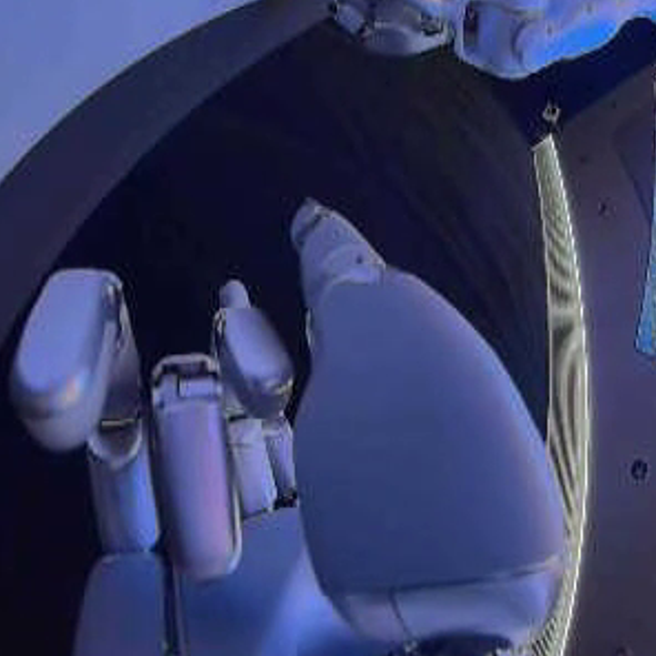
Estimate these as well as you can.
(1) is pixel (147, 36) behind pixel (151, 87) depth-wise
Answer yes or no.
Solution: No
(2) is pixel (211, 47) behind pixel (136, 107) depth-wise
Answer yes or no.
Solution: Yes
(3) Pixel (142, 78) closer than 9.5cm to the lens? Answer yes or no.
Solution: No
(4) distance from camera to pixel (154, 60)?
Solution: 18.4cm
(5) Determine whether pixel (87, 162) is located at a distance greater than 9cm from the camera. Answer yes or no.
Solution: Yes
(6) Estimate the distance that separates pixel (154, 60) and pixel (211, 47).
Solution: 9.5cm
